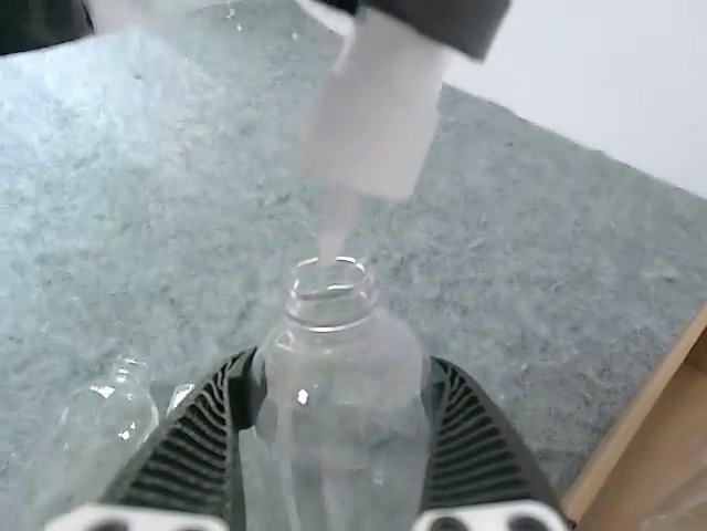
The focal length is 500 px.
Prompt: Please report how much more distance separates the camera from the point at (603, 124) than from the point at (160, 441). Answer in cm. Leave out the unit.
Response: 32.9

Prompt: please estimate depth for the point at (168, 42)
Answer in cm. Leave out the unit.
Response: 46.2

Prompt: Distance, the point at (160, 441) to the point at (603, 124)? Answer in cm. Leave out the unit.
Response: 43.3

